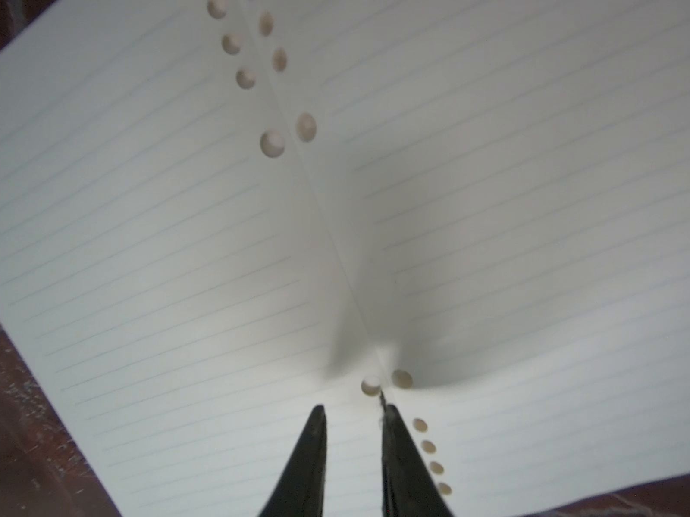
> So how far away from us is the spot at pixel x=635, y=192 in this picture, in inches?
3.1 inches
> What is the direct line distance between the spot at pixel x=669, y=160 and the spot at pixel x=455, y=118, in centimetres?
5.9 centimetres
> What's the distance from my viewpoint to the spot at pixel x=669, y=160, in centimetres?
7.7 centimetres
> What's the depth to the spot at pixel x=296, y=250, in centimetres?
10.0 centimetres
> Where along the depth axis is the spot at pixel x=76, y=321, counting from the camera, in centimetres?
12.3 centimetres
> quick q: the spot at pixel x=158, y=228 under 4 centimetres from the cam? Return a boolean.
false
